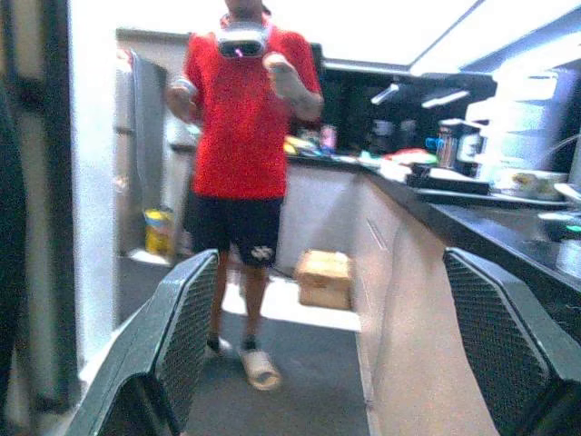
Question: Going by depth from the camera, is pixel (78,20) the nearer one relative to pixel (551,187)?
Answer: Yes.

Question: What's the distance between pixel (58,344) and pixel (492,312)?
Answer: Approximately 47.7 inches.

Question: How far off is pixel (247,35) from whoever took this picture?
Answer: Approximately 41.3 inches.

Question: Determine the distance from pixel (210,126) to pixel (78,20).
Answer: Approximately 17.0 inches.

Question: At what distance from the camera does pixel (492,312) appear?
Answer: Approximately 3.4 inches.

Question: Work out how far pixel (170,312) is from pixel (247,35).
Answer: Approximately 43.8 inches.

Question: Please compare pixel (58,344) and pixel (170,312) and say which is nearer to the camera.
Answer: Pixel (170,312).

